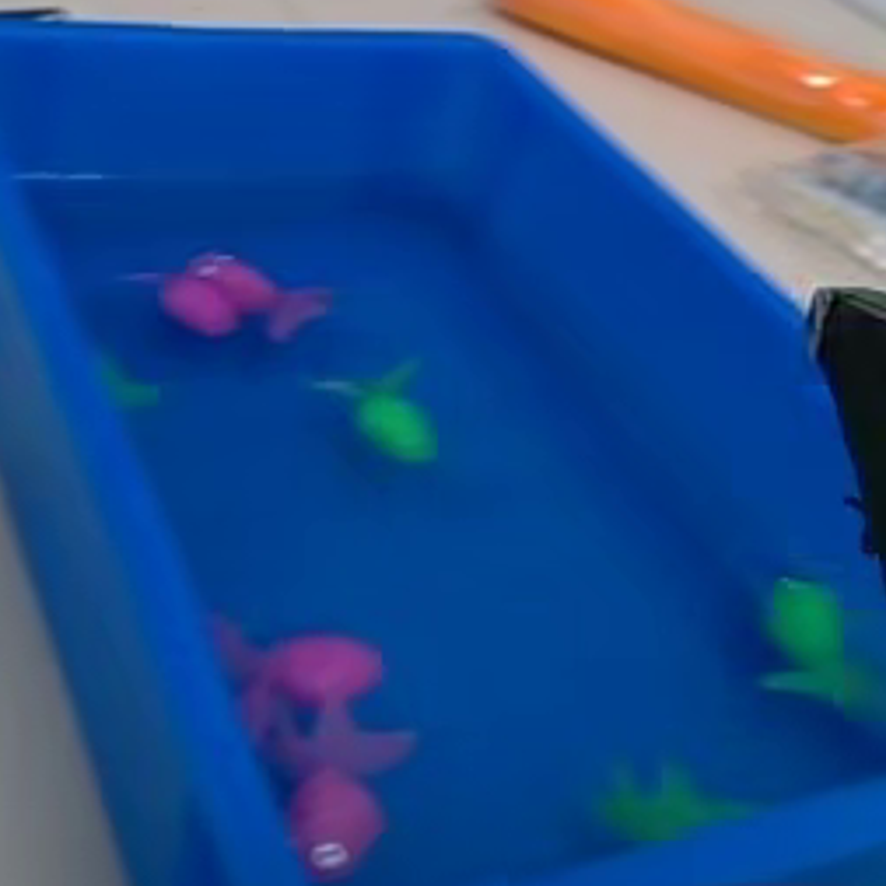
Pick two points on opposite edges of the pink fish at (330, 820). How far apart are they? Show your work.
Actual span ≈ 1.7 cm
Opposite edges: (297, 787), (367, 857)
Span in pixels = √((367 − 297)² + (857 − 787)²) = 99 px
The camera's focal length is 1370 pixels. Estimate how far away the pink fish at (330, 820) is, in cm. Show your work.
Distance = focal length × actual span / span in pixels = 1370 × 1.7 / 99 = 23.5 cm
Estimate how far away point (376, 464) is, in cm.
34.8
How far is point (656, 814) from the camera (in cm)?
26.8
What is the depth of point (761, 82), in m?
0.619
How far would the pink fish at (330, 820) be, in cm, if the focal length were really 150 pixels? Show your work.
Distance = focal length × actual span / span in pixels = 150 × 1.7 / 99 = 2.6 cm
